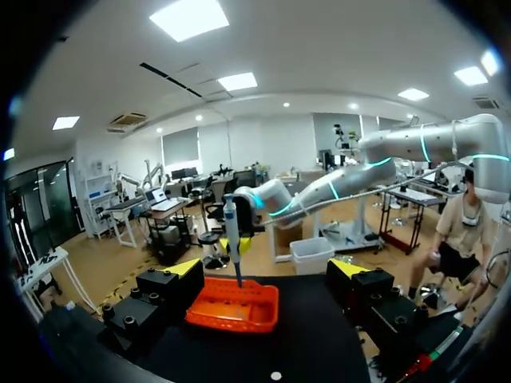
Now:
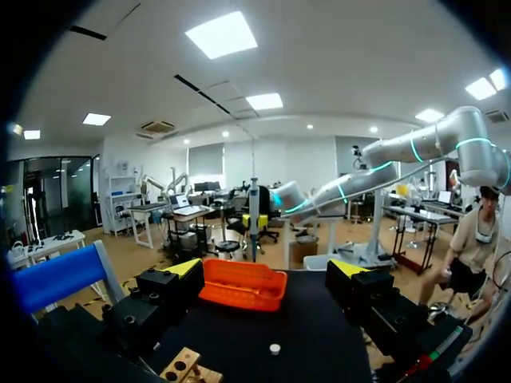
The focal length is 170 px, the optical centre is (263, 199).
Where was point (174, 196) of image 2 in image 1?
[150, 192]
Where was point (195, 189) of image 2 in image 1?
[172, 177]
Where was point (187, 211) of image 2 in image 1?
[165, 206]
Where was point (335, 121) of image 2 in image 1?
[313, 98]
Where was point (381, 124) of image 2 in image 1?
[361, 101]
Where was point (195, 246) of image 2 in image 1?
[178, 239]
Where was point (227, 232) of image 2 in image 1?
[208, 221]
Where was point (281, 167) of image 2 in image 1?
[257, 148]
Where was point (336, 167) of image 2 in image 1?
[315, 144]
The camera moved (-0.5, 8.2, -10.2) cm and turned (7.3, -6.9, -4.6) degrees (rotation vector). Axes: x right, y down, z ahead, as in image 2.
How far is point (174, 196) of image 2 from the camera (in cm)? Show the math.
Match in image 1: (150, 192)
Lens distortion: too large to triangulate
Depth by eye: about 212.9 cm
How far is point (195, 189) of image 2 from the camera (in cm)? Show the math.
Match in image 1: (172, 177)
Lens distortion: too large to triangulate
Depth by eye: about 584.3 cm
